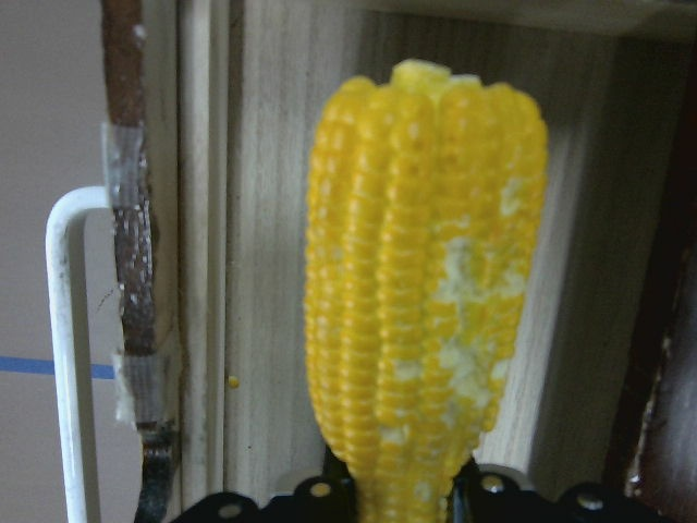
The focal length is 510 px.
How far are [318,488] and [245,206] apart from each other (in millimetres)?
106

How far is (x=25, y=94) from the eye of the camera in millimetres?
295

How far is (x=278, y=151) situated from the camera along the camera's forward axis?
183mm

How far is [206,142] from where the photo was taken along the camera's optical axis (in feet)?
0.493

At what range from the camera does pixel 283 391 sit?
212mm

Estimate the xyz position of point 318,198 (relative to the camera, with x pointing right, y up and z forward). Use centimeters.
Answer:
(-0.8, 1.2, 10.1)

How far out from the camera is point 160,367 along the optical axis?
138 mm

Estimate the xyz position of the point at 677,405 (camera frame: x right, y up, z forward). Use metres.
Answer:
(0.092, -0.042, 0.145)

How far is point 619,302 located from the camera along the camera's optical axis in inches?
8.28

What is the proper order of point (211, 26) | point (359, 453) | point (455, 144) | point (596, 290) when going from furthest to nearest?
point (596, 290), point (211, 26), point (359, 453), point (455, 144)

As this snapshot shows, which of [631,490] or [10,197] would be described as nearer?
[631,490]

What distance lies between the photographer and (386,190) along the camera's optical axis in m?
0.095

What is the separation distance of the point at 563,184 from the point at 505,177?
111mm

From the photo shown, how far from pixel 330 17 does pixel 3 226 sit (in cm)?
26.1

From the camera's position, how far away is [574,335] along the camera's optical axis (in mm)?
214

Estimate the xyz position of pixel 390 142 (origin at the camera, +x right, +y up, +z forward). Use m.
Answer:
(0.006, 0.022, 0.093)

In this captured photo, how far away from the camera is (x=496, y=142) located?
95 mm

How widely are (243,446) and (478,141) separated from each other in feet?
0.574

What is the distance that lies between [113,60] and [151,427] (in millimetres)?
94

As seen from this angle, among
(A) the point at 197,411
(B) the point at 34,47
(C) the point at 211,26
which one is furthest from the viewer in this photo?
(B) the point at 34,47

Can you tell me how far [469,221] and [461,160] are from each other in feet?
0.038

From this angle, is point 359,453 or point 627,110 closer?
point 359,453

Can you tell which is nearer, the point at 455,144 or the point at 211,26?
the point at 455,144
